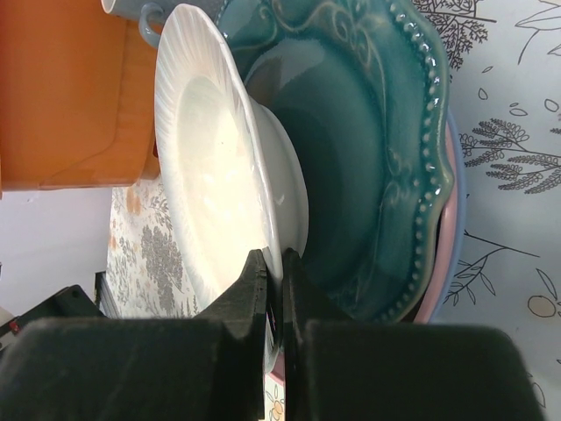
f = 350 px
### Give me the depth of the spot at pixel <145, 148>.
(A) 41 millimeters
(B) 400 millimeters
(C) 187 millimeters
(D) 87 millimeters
B

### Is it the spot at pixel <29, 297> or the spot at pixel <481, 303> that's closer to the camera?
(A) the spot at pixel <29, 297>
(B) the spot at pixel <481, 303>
B

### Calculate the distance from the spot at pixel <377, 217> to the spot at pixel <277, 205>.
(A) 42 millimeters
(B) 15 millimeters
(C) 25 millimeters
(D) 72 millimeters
A

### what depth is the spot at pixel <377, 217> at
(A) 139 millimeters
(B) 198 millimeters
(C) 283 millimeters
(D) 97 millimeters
A

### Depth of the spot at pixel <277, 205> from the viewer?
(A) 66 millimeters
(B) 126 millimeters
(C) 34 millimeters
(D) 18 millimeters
B

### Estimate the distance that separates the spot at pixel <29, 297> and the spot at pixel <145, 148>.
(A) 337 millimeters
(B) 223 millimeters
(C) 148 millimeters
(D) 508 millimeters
D

